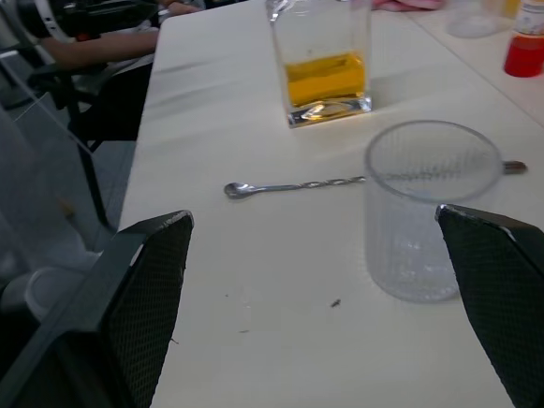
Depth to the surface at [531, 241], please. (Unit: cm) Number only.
7.0
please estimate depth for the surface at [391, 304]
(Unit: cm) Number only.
23.8
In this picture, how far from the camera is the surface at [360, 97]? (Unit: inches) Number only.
14.9
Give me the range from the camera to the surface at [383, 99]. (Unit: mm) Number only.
397
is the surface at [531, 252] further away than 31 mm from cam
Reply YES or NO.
YES
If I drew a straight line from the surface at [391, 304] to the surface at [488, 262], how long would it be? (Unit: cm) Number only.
17.1
